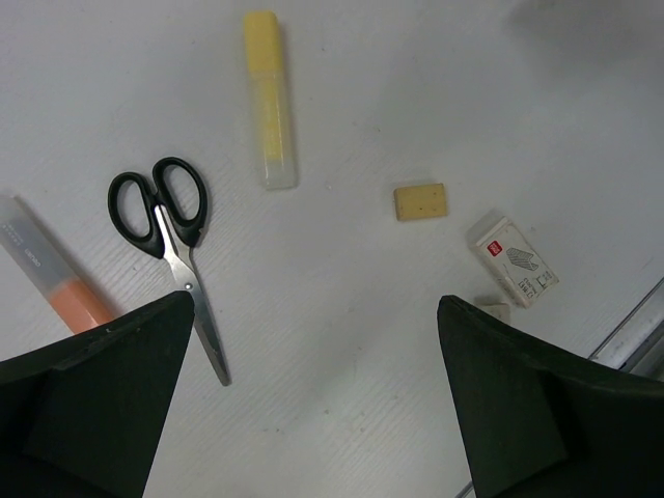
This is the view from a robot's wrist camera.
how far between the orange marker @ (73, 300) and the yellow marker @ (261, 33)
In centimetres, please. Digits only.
21.0
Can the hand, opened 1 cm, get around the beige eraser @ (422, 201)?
no
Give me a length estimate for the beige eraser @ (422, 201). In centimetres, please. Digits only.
3.4
